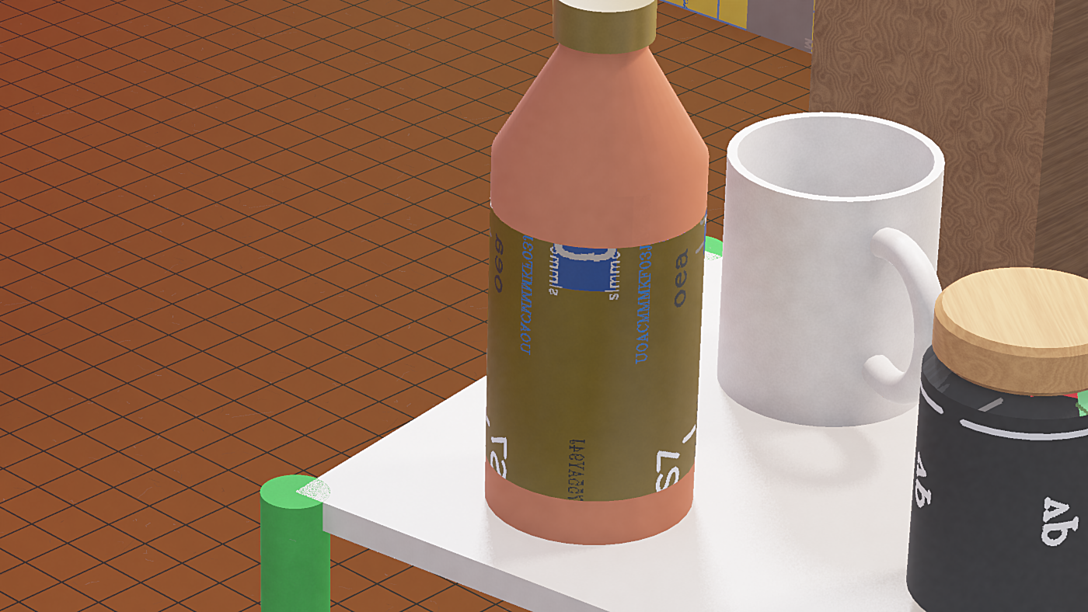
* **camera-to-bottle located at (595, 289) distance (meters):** 1.2
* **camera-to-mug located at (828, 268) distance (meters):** 1.3
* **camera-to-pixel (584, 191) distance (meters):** 1.2
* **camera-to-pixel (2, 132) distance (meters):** 4.8
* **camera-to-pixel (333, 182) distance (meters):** 4.7
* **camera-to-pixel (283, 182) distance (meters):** 4.7
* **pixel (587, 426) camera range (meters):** 1.2
